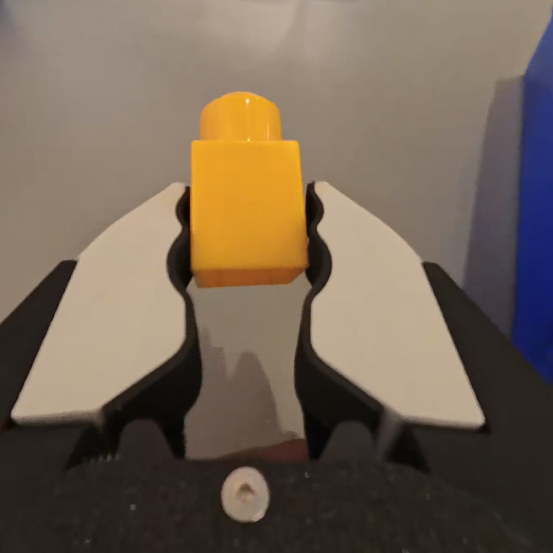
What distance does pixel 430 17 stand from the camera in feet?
1.23

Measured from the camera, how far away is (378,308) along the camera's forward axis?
0.08 m

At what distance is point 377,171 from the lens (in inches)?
10.51

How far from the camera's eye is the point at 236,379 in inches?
7.73

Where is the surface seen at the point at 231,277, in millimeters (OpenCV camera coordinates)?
(-13, -1, 112)

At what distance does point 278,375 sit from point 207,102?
0.22 meters

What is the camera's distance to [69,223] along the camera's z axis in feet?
0.77

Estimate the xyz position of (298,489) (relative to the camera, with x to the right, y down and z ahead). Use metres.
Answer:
(0.002, 0.026, 0.055)

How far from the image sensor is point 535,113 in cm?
26.7

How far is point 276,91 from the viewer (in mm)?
307

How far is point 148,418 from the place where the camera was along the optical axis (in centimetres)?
7.2

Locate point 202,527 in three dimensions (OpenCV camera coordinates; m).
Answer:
(-0.009, 0.028, 0.051)

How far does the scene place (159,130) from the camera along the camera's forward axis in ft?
0.92
